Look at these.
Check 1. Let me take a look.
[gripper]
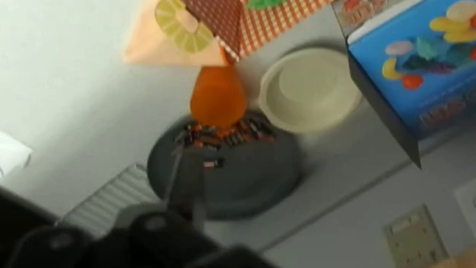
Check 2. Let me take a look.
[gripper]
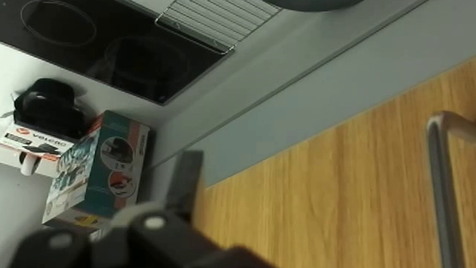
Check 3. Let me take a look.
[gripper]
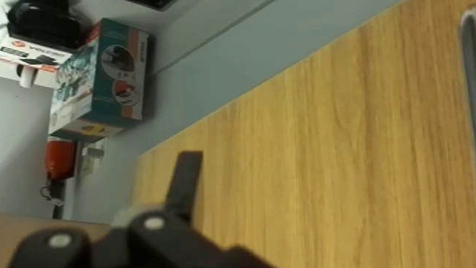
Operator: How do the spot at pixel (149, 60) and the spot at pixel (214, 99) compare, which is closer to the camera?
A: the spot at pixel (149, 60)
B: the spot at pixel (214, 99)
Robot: B
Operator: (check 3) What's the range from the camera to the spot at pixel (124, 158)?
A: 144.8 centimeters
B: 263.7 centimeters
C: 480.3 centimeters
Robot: A
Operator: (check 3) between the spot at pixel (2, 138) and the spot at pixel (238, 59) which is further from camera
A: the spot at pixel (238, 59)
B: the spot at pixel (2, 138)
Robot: B
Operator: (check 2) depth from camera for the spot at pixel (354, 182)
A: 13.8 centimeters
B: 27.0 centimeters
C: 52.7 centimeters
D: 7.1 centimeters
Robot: B
